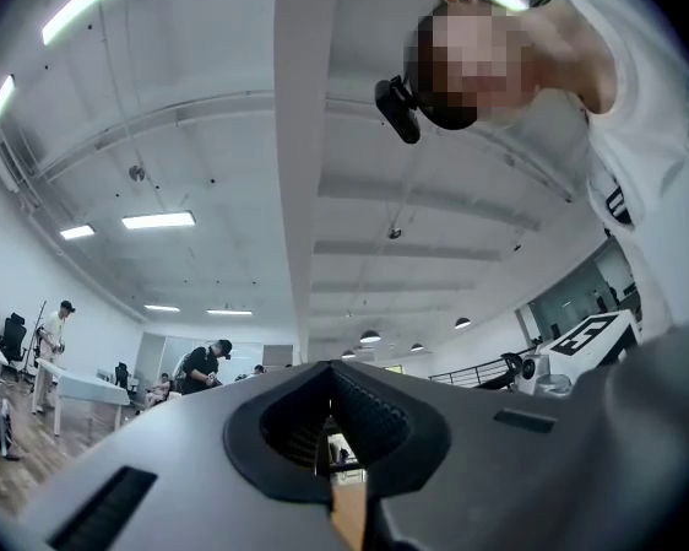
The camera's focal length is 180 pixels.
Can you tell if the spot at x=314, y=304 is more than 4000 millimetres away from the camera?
Yes.
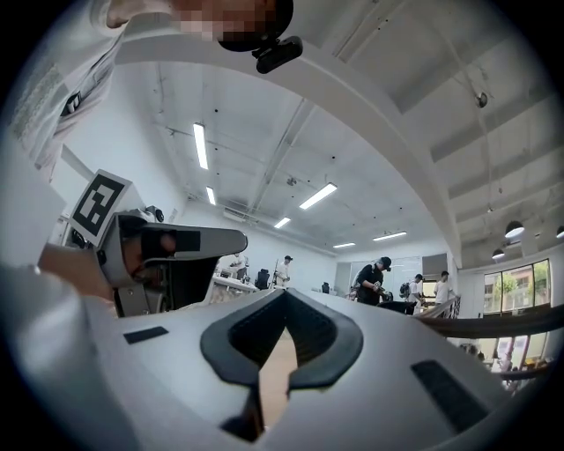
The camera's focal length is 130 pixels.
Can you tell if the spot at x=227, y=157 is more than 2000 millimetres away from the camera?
Yes.
